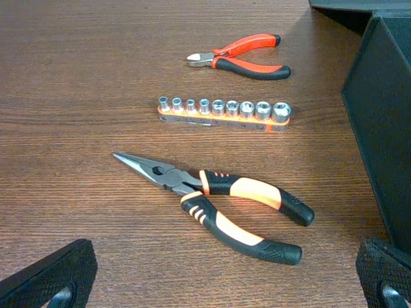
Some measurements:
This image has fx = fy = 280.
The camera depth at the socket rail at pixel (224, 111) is 253 mm.
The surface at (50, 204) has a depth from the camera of 230 mm.
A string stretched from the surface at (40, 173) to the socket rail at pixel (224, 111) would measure 167 mm.
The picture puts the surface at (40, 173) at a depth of 248 mm.
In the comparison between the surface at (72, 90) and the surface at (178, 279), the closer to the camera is the surface at (178, 279).
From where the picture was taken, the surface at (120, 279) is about 194 mm away.
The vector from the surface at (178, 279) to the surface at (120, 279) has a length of 40 mm.
